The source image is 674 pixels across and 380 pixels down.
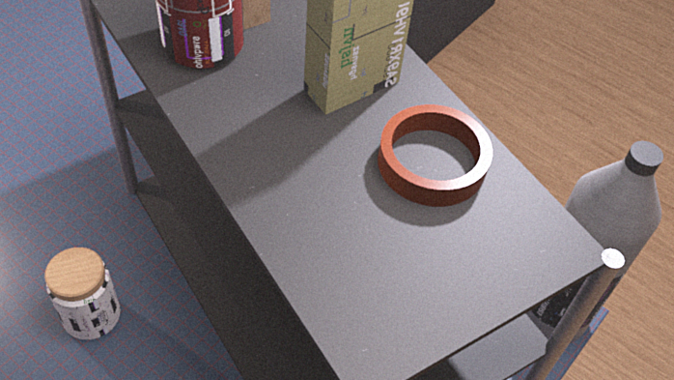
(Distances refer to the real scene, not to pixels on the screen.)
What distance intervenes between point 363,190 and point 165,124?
34.0 centimetres

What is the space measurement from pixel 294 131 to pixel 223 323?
1.098 ft

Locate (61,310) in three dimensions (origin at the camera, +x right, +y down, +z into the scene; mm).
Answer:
(-309, 135, 859)

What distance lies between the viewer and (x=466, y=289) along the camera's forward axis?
1.978 ft

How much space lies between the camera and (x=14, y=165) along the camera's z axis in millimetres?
1062

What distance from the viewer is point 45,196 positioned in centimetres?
103.4

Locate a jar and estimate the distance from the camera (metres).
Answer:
(82, 293), 0.834 metres

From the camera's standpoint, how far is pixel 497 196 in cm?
66.0

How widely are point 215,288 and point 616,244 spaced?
18.41 inches

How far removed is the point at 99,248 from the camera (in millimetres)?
992

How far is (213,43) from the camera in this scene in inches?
27.62

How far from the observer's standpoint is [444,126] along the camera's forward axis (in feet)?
2.271

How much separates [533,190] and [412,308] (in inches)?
6.35

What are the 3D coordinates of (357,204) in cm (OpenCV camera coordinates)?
(1.7, 1.2, 64.5)

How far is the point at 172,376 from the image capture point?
0.893 metres
